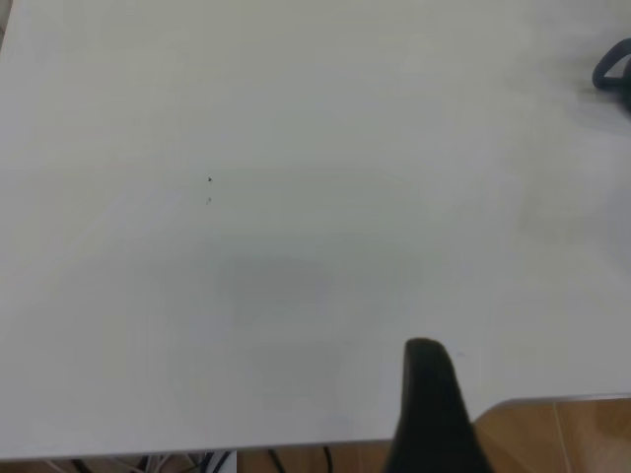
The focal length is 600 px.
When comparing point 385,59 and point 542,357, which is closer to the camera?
point 542,357

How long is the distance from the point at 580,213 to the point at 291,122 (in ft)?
0.916

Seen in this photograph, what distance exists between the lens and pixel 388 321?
19.67 inches

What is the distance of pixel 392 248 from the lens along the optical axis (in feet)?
1.735

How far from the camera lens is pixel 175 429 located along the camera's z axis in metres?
0.465

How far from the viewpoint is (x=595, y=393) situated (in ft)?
1.550

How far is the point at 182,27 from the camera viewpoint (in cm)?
64.6

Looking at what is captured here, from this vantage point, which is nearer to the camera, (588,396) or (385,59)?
(588,396)

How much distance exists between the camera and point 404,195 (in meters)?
0.552

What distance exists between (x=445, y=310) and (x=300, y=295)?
0.122 meters

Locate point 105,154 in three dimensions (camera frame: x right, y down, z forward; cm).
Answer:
(-20.5, -8.5, 57.7)

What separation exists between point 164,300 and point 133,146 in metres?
0.164

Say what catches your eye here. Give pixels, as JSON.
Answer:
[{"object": "cup", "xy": [625, 91]}]

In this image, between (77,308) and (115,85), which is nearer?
(77,308)

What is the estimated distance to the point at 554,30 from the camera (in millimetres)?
636

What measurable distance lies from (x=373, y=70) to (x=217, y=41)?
16.6 centimetres

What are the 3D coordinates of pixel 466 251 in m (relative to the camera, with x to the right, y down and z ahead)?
(0.126, 0.007, 0.526)

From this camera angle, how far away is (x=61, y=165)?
572mm
